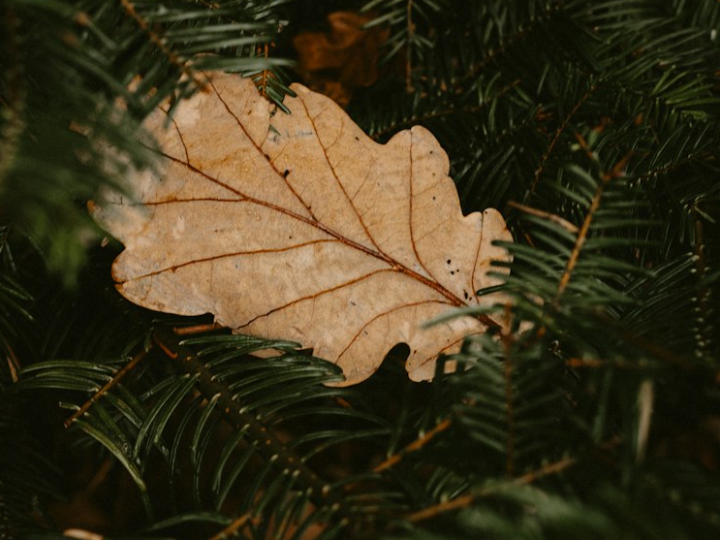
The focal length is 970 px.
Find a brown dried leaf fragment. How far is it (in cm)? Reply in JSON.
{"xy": [304, 231], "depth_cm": 25.0}
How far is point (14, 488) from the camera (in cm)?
25.9
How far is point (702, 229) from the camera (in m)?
0.247
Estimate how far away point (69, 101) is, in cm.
18.5
